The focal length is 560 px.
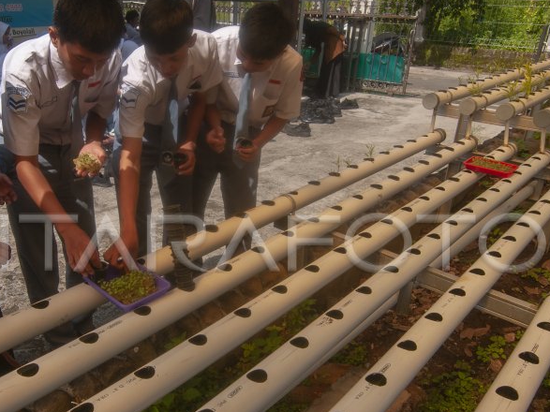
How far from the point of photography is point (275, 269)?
319 centimetres

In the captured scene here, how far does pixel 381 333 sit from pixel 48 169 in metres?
2.41

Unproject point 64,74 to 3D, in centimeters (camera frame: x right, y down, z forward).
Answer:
(-110, -68, 283)

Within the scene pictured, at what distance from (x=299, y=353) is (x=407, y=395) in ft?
3.36

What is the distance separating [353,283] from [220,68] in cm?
172

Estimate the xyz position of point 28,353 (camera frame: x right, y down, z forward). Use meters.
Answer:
(-1.69, 1.01, 3.60)

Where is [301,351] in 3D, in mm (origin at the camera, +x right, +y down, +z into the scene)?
(103, 609, 2312)

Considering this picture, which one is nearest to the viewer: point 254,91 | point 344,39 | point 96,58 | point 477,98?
point 96,58

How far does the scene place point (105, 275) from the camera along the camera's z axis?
2.55m

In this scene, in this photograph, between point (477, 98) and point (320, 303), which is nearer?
point (320, 303)

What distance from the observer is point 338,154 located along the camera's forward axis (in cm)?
820

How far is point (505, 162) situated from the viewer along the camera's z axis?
17.8 ft

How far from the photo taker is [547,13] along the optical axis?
58.9 feet

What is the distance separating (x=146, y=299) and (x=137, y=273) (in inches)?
5.3

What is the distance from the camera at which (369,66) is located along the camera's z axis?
12.7 m

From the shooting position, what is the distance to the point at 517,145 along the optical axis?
643 cm

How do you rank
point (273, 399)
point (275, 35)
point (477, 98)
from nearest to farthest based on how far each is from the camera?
1. point (273, 399)
2. point (275, 35)
3. point (477, 98)

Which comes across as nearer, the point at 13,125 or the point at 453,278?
the point at 13,125

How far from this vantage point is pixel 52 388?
201 cm

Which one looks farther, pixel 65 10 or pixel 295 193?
pixel 295 193

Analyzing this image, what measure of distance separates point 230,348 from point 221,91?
2.04 metres

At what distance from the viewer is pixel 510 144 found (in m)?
5.74

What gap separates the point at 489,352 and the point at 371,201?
1.24 m
